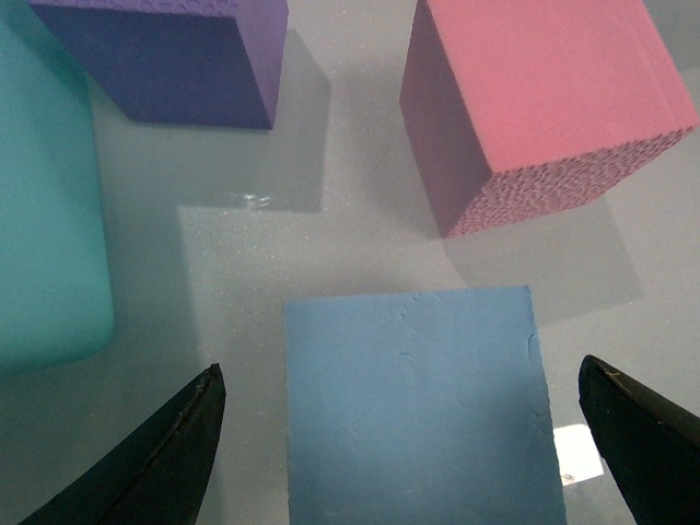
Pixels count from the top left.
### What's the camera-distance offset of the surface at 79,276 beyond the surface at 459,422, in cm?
4.2

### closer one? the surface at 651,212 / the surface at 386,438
surface at 386,438

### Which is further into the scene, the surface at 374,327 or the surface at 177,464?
surface at 374,327

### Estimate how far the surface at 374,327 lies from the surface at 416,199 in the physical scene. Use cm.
8.9

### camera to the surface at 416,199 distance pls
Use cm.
17.7

